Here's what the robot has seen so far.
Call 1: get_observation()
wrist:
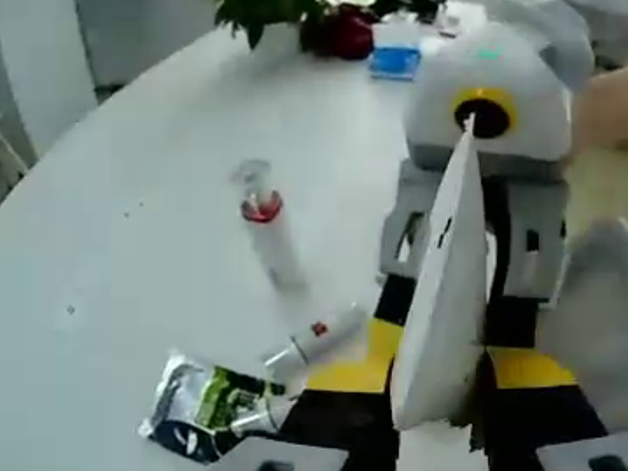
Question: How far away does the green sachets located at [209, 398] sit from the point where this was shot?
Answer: 0.360 metres

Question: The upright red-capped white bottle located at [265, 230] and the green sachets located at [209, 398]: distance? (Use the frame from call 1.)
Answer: 0.190 metres

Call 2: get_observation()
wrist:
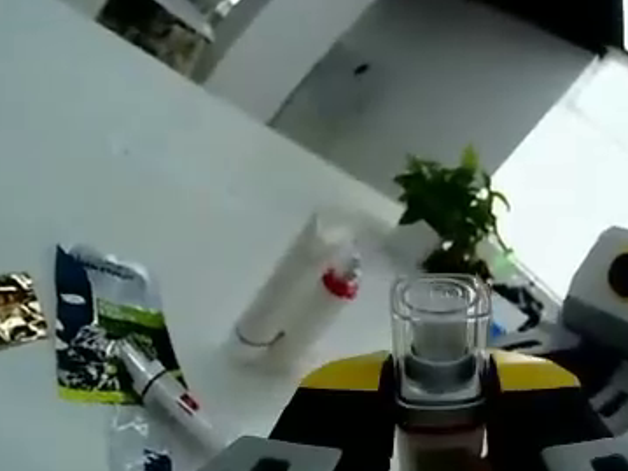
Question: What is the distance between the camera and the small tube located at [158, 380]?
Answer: 0.247 metres

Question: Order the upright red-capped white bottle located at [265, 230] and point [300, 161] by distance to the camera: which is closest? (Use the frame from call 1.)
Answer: The upright red-capped white bottle located at [265, 230]

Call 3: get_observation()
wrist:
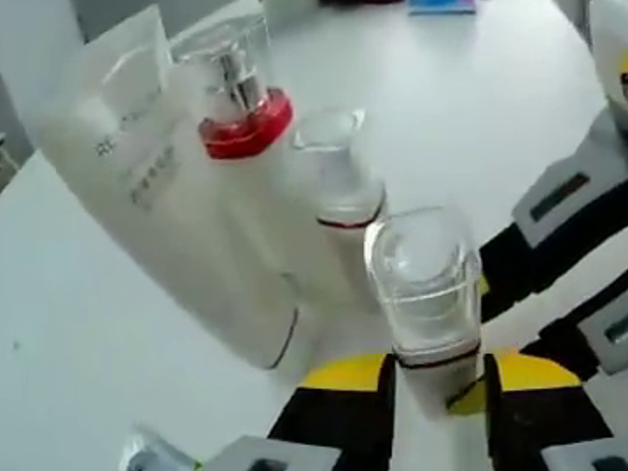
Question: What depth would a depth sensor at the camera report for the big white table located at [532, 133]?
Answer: 0.281 metres

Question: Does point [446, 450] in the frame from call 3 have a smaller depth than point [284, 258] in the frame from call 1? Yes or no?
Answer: Yes

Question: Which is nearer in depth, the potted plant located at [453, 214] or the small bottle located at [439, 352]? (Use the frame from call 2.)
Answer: The small bottle

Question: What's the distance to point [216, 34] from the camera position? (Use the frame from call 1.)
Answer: 1.366 metres

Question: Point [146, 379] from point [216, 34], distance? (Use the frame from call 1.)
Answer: 1.405 metres

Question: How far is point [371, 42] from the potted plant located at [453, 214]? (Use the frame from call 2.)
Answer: 2.858 metres

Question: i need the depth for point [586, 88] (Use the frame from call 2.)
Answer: 1.904 metres

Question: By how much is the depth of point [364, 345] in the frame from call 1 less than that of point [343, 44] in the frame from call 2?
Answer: 3.019 metres

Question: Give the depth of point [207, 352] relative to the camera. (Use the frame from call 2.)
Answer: 0.344 metres

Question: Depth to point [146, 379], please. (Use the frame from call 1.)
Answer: 0.385 metres

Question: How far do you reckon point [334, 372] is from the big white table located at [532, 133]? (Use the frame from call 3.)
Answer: 0.293 metres

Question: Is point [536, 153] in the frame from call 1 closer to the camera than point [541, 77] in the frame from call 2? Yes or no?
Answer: Yes

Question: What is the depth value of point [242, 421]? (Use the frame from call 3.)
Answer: 0.194 metres

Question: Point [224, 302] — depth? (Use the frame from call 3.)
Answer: 0.141 metres

